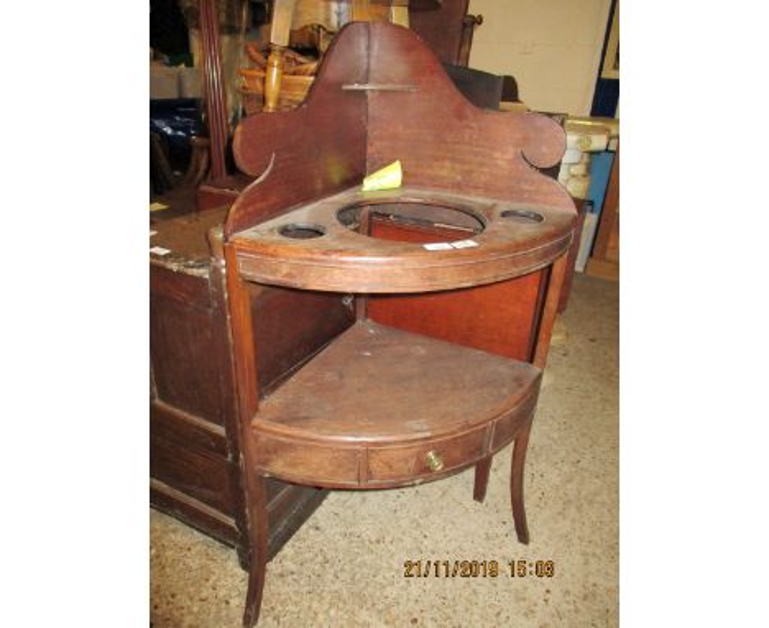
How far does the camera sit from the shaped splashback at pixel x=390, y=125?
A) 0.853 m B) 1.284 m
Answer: B) 1.284 m
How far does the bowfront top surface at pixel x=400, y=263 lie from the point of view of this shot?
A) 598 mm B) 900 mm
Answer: B) 900 mm
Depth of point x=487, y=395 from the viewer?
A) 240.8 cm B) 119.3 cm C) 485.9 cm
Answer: B) 119.3 cm
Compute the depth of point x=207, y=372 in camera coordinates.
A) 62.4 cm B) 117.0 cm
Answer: B) 117.0 cm
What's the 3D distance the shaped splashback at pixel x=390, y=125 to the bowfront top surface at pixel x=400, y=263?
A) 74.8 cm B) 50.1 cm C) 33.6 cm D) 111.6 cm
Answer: B) 50.1 cm
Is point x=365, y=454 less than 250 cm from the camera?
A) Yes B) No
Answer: A) Yes
